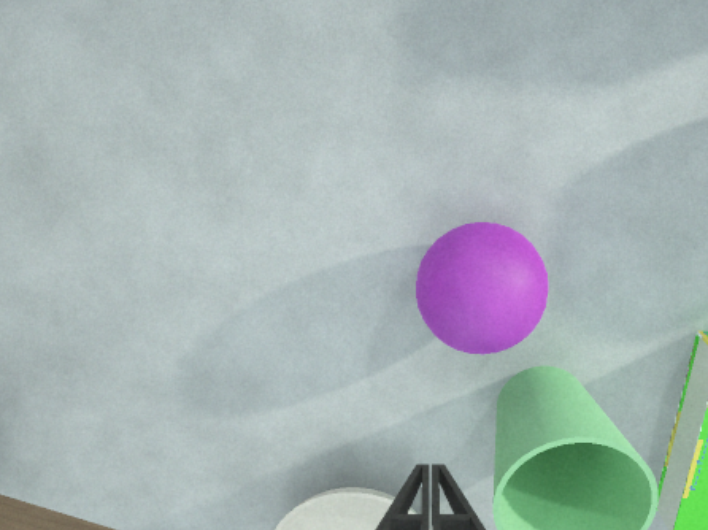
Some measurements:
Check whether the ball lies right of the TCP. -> Yes
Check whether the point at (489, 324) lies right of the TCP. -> Yes
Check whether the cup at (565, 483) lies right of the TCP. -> Yes
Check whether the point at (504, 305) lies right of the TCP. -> Yes
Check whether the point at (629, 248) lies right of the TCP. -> Yes
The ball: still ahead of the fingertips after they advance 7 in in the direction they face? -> No
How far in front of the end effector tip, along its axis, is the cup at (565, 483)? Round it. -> 6 in
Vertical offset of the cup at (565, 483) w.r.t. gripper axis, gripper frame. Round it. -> Down: 4 in
